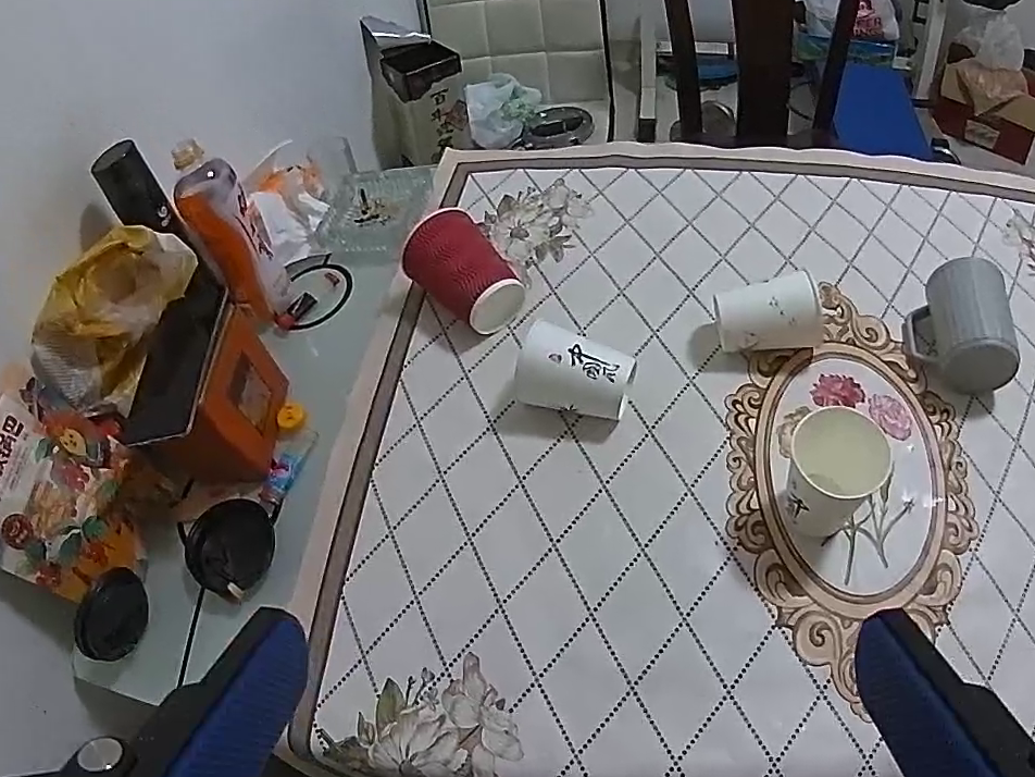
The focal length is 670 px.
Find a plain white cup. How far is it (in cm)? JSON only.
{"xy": [774, 315], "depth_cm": 54.4}
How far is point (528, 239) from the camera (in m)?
0.70
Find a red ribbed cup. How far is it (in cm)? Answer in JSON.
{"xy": [448, 256], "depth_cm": 59.9}
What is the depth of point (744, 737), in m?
0.41
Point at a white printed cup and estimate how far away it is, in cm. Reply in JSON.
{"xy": [562, 369], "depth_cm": 52.7}
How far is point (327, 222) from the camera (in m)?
0.72
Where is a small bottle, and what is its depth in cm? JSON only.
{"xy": [212, 201], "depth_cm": 54.5}
